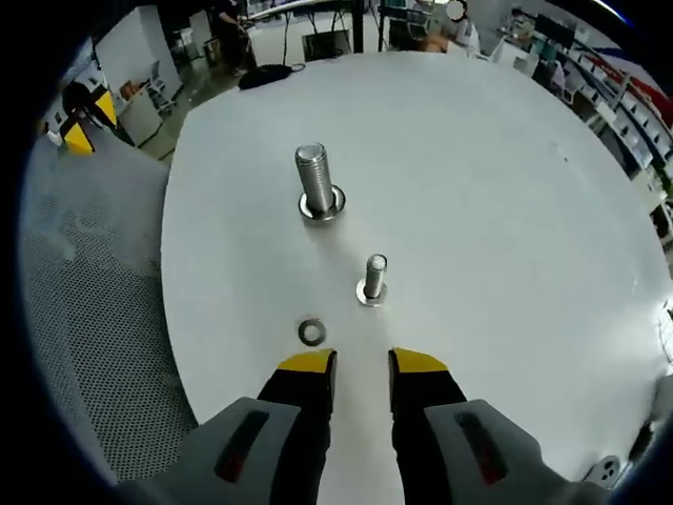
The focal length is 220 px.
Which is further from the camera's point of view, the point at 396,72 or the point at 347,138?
the point at 396,72

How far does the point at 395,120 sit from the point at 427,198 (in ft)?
0.439

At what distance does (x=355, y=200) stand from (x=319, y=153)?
0.073 m

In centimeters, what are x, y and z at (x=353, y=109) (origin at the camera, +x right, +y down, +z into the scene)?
(0.1, -19.7, 26.0)

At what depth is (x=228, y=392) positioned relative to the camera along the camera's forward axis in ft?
0.410

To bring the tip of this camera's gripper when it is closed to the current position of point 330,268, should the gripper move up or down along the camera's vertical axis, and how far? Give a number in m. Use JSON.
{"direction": "up", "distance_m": 0.044}

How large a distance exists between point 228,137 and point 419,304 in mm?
318

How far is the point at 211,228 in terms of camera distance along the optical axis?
185 mm

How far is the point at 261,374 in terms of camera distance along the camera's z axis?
0.437 ft

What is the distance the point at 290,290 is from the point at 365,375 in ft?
0.265

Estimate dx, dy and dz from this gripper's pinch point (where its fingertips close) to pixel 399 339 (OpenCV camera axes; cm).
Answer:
(2.0, 0.4, 1.6)

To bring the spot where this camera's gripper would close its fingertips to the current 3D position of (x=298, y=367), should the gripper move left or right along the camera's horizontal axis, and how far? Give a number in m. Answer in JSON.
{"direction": "left", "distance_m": 0.035}

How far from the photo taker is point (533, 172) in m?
0.217

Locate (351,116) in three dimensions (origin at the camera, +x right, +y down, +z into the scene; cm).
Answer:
(-0.2, -17.9, 25.2)

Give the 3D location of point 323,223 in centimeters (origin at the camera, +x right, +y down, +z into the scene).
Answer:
(-2.5, -2.5, 18.3)

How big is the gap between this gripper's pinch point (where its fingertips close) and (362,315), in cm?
2.7

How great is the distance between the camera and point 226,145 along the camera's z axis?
241mm

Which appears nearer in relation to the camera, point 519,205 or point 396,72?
point 519,205

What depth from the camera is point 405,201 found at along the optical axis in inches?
7.52

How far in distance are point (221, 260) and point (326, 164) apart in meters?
0.123

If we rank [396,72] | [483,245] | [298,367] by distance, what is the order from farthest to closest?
1. [396,72]
2. [483,245]
3. [298,367]

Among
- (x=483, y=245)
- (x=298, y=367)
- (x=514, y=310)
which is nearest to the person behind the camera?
(x=298, y=367)

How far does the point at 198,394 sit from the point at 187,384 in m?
0.014

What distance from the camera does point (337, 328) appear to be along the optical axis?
0.148 metres

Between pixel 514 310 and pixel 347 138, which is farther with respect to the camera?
pixel 347 138

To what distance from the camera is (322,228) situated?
0.181m

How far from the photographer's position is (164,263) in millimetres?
171
